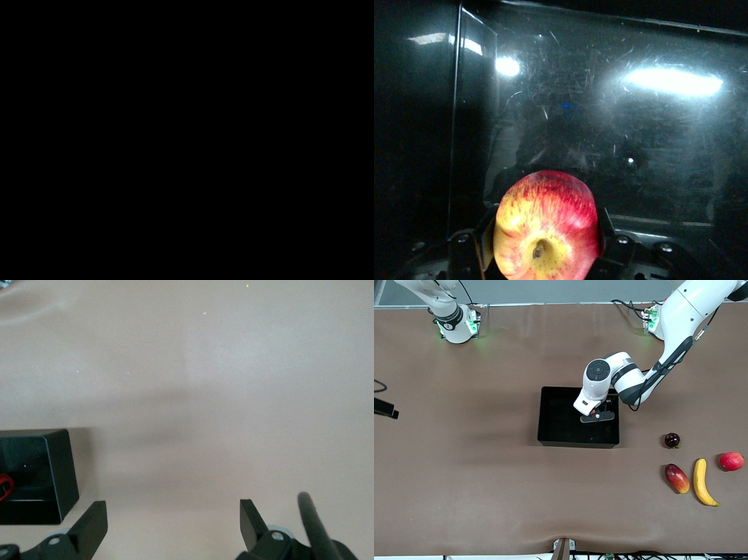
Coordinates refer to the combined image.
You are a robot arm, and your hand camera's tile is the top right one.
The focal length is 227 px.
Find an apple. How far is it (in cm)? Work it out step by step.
Location: (547, 228)
Edge pixels: (495, 225), (597, 225)
Span in pixels = 597 - 495 = 102 px
Real span ≈ 6.0 cm
Distance = focal length · real span / span in pixels = 227 · 6.0 / 102 = 13.4 cm
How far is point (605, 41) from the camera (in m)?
0.167
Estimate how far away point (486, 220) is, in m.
0.138
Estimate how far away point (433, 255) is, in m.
0.104
